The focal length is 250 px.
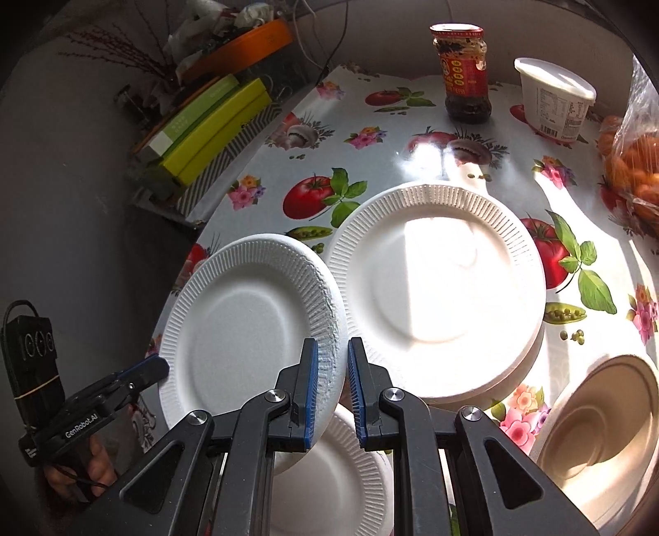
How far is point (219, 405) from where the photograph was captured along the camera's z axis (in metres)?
0.151

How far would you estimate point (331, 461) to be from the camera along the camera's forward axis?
6.01 inches

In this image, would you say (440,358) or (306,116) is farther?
(306,116)

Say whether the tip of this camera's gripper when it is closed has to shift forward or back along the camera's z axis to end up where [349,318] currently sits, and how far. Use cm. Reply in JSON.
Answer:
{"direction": "forward", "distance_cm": 6.1}

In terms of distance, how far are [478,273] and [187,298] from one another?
9.25 inches

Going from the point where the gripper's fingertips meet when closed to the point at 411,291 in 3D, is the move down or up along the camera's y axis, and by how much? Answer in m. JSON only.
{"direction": "up", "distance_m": 0.028}

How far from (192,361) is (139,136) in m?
0.938

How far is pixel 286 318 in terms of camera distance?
0.153 m

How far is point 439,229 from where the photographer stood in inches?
7.61

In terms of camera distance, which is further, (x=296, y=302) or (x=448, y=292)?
(x=448, y=292)

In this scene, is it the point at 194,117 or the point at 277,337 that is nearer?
the point at 277,337

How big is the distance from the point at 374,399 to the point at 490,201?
0.185 meters

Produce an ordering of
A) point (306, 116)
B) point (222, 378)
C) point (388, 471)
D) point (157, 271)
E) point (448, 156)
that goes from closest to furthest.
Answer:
1. point (388, 471)
2. point (222, 378)
3. point (448, 156)
4. point (306, 116)
5. point (157, 271)

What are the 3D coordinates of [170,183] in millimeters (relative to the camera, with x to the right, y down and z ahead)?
(-320, -195, 413)

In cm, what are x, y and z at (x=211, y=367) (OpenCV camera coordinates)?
(-8.7, 6.5, 16.6)

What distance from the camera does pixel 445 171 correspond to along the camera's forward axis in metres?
0.229

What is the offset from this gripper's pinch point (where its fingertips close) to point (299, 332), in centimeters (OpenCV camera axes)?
(-1.8, -0.6, 1.5)

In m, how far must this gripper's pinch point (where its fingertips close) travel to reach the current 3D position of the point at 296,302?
0.037

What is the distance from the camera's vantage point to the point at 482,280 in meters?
0.168

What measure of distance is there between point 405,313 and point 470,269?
6.2 cm

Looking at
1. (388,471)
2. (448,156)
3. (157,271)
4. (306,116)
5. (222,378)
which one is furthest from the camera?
(157,271)

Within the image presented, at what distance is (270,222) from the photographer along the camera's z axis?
0.964 ft

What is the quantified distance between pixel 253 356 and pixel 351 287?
0.303 ft

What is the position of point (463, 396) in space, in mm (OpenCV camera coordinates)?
(86, 74, 133)

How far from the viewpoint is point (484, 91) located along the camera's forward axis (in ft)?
0.670

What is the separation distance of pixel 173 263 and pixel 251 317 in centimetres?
106.0

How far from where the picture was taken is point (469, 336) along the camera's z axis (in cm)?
15.8
